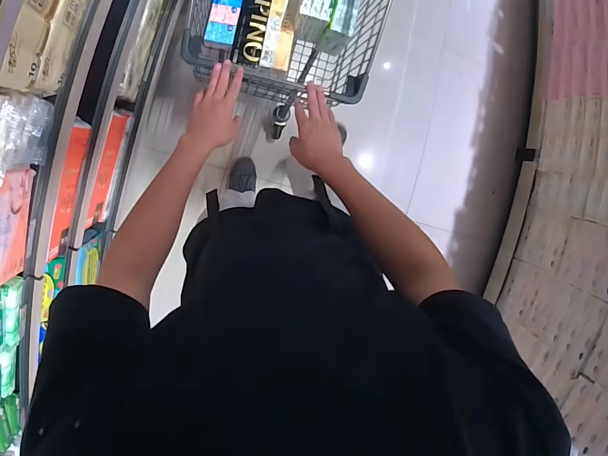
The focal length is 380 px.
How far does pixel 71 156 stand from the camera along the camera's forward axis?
0.811 m

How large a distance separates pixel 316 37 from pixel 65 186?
2.442ft

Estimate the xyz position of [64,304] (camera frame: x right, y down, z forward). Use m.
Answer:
(-0.225, 0.081, 0.312)

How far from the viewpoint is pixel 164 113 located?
4.284ft

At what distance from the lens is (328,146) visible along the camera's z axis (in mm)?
603

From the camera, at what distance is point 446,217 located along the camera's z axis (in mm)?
1654

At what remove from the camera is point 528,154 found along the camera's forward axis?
1534mm

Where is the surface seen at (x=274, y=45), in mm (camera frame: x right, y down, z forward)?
(-62, -437, 848)

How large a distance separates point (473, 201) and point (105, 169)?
1500 mm

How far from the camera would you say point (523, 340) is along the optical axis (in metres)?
1.357

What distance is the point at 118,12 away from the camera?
32.35 inches

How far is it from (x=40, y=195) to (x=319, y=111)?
0.614 meters

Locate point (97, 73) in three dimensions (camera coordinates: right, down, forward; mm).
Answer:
(-540, -404, 847)

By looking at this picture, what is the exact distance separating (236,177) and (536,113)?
138.4cm

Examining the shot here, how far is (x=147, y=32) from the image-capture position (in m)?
1.008

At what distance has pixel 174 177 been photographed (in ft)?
1.655
